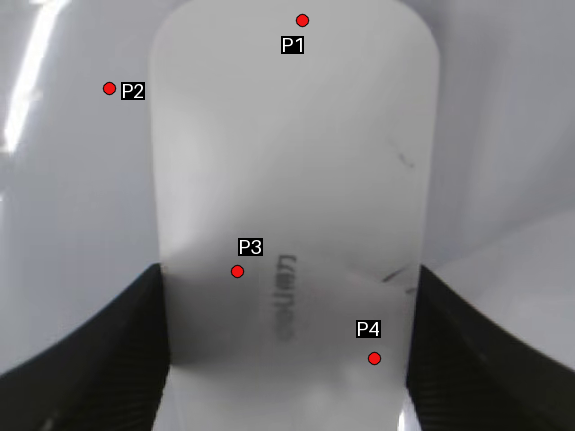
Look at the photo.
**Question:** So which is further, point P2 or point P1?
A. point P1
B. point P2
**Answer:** B

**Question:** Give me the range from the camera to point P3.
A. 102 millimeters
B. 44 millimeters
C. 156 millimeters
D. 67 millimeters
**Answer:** A

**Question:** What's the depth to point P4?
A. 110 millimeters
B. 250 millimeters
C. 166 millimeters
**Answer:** A

